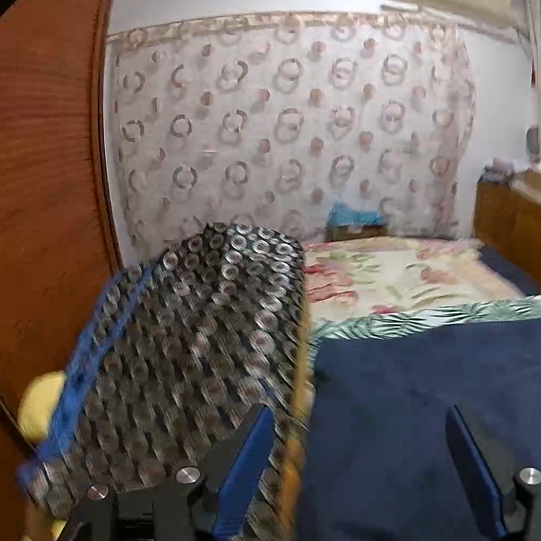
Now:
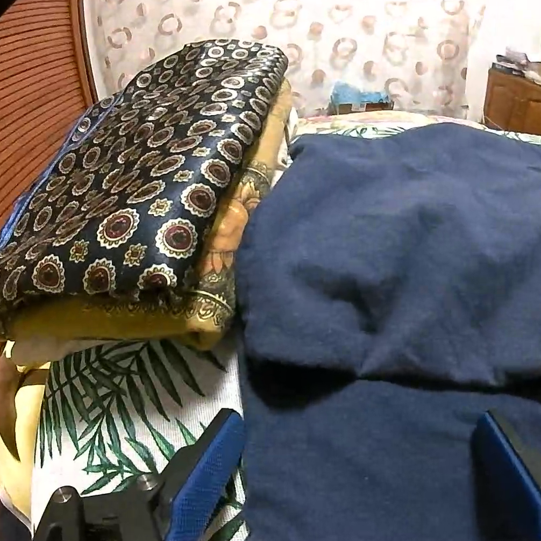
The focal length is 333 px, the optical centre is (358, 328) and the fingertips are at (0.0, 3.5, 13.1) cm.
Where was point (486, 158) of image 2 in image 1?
[482, 361]
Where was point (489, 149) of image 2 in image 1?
[483, 348]
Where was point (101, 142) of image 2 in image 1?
[146, 354]
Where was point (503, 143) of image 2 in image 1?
[495, 333]
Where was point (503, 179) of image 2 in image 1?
[496, 382]
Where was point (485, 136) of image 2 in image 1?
[479, 330]
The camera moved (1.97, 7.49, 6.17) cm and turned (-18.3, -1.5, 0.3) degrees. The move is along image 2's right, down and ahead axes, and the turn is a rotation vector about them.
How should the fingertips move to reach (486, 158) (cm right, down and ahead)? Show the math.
In image 1: (482, 361)
Lens distortion: too large to triangulate
Depth ≈ 22.1 cm
Right of the camera ≈ 10.0 cm
Down from the camera ≈ -13.3 cm
Offset = (right, down, depth) - fingertips = (10.0, -13.3, 22.1) - (0.0, 3.5, 13.1) = (10.0, -16.8, 9.0) cm
Between the fingers? no
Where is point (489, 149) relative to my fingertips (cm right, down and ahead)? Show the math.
In image 1: (483, 348)
Lens distortion: too large to triangulate
Depth ≈ 23.2 cm
Right of the camera ≈ 10.9 cm
Down from the camera ≈ -14.9 cm
Offset = (right, down, depth) - fingertips = (10.9, -14.9, 23.2) - (0.0, 3.5, 13.1) = (10.9, -18.4, 10.1) cm
Between the fingers? no
